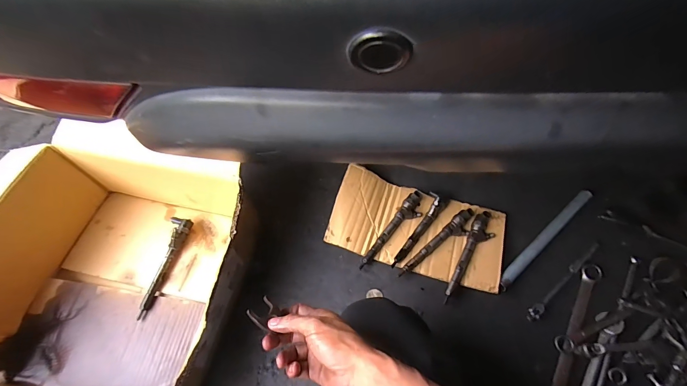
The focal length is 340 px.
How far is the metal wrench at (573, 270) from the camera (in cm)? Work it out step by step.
Opposite edges: (599, 245), (528, 320)
Real span across the line of sight ≈ 21.9 cm
Span in the image = √((599 − 528)² + (320 − 245)²) = 103 px
Depth = focal length × real span ÷ span in the image = 340 × 21.9 ÷ 103 = 72.3 cm
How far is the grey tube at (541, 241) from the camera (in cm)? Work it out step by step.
Opposite edges: (588, 190), (500, 285)
Real span across the line of sight ≈ 28.8 cm
Span in the image = √((588 − 500)² + (285 − 190)²) = 129 px
Depth = focal length × real span ÷ span in the image = 340 × 28.8 ÷ 129 = 75.9 cm
